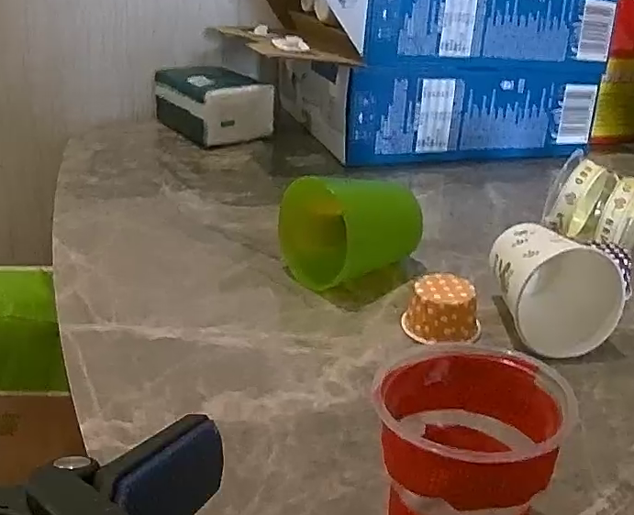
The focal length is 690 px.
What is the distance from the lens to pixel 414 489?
0.741ft

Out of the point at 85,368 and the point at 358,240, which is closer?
the point at 85,368

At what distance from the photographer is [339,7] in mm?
578

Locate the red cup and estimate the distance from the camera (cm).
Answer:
[474,463], 20.8 cm

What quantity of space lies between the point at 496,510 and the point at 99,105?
698mm

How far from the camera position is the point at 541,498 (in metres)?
0.28

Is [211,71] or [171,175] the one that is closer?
[171,175]

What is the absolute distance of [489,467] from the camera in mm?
209

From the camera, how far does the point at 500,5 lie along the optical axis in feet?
2.04

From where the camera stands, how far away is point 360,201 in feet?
1.39

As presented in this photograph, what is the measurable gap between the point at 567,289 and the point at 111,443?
0.830 ft

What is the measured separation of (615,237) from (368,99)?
0.27 m

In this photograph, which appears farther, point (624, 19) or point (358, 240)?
point (624, 19)

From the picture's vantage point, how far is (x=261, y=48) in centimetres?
62.0

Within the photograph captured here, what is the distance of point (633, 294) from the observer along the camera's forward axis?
44.6 cm

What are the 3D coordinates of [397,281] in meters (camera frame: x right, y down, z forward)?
(0.054, 0.016, 0.458)

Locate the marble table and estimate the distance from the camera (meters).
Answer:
(222,247), 0.495 meters

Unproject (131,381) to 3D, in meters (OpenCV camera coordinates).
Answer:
(-0.100, 0.065, 0.354)

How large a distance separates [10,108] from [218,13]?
27.2cm
